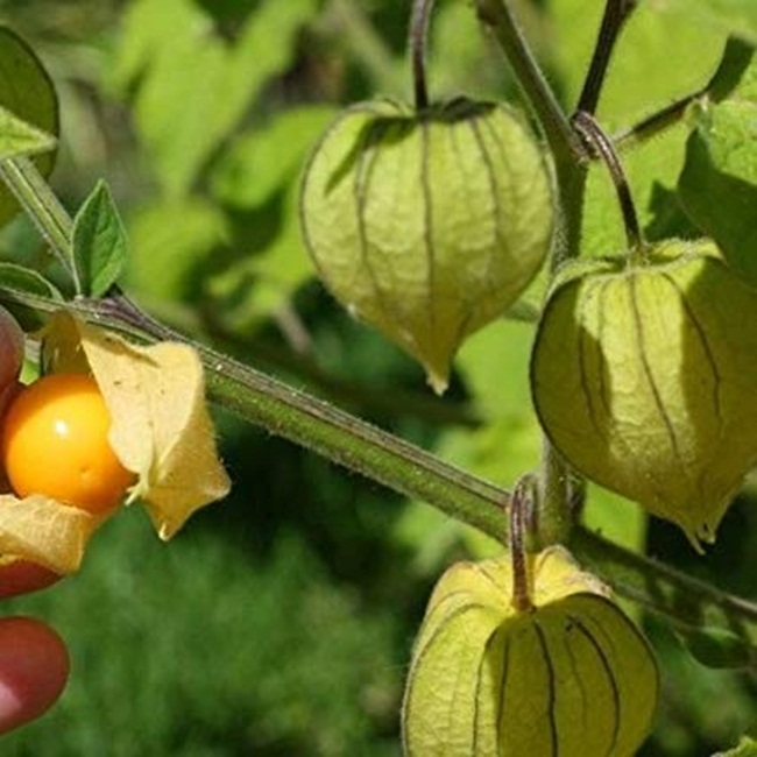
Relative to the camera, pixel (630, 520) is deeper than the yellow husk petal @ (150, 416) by 15.3 centimeters.
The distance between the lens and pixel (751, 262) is 39.6 centimeters.
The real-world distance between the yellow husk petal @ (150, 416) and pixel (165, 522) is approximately 1.5 centimeters.
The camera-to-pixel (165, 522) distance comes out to 42.1 centimeters.
